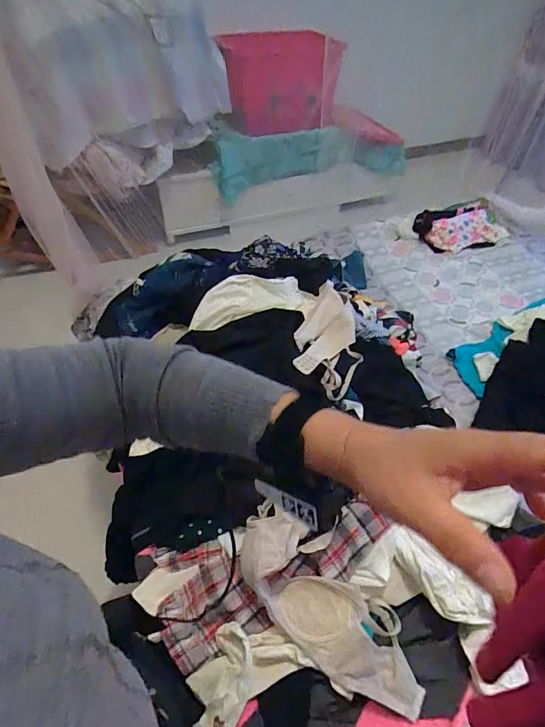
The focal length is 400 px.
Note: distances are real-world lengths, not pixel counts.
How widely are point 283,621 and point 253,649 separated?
0.069 m

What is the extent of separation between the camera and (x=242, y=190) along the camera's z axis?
7.772 ft

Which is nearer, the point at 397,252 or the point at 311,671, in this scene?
the point at 311,671

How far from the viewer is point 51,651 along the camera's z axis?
18.3cm

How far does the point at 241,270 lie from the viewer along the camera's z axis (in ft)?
3.976

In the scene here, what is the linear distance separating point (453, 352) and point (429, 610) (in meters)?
0.733

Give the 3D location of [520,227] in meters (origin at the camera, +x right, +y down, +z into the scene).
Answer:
(1.062, -0.581, 1.693)

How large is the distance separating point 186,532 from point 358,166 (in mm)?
2459

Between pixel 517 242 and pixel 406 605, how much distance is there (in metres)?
1.507

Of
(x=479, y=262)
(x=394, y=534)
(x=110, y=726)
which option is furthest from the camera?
(x=479, y=262)

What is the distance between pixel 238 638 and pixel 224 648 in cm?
3.4

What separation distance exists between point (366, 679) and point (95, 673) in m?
0.664

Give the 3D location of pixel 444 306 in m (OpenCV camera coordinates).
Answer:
(0.600, -0.198, 1.380)

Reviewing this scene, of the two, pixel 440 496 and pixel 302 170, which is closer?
pixel 440 496

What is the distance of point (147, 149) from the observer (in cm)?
204.5

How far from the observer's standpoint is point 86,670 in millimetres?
193

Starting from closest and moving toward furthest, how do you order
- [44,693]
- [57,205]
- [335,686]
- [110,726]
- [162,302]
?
1. [44,693]
2. [110,726]
3. [335,686]
4. [57,205]
5. [162,302]

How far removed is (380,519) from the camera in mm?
771

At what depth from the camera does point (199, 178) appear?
88.29 inches

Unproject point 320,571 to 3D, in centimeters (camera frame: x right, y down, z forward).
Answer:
(9.1, 39.5, 75.0)

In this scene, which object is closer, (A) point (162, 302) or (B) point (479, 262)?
(A) point (162, 302)

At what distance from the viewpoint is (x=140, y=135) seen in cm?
195.0

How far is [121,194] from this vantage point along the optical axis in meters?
2.067
